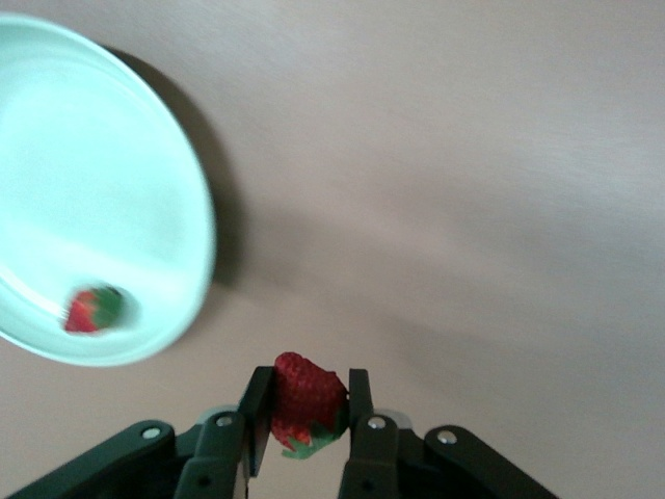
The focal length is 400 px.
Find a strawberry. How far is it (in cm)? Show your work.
Location: (310, 411)
Endpoints: (309, 361), (309, 455)
Size in pixels = 455 - 361 = 94 px
Physical size ≈ 3.3 cm
Distance from the camera = focal length · physical size / size in pixels = 400 · 3.3 / 94 = 14.0 cm
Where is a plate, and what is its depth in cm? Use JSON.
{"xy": [107, 205], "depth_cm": 24.3}
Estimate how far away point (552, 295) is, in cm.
23.0
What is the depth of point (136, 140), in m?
0.227
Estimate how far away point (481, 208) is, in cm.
21.9
